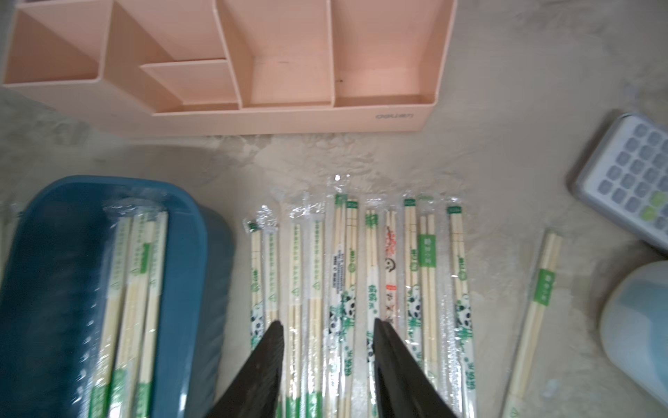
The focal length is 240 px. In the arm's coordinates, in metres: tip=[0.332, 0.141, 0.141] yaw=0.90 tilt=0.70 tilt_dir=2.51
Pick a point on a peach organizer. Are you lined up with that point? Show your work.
Peach organizer: at (144, 67)
Spot straight below the gripper: (335, 300)
Gap right in the image ≈ -0.157 m
Gap up in the image ≈ 0.175 m
Image right, in the arm's axes = (cos(yaw), sin(yaw)) = (cos(0.90), sin(0.90)) = (0.622, 0.783)
Image up, in the arm's axes = (-sin(yaw), cos(yaw)) = (-0.783, 0.622)
Move = gap right × image right + gap up × image up = -0.157 × (0.622, 0.783) + 0.175 × (-0.783, 0.622) = (-0.235, -0.014) m
Goal = tip + move = (0.332, 0.141) + (-0.235, -0.014) = (0.097, 0.127) m
Distance to move = √((-0.235)² + (-0.014)²) = 0.235 m
Lined up (within 0.02 m)? 0.235 ≥ 0.02, so no
